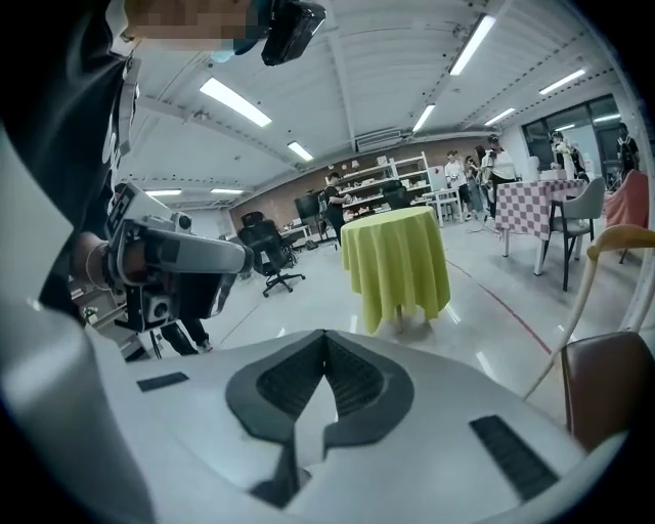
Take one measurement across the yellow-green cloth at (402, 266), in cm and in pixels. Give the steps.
Physical span ≈ 55.3 cm
Endpoints: (351, 279), (444, 257)
Span in pixels = sqrt((444 - 351)^2 + (279 - 257)^2) = 96 px
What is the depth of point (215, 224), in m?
4.78
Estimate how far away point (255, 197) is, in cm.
514.3
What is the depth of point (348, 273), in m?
2.08
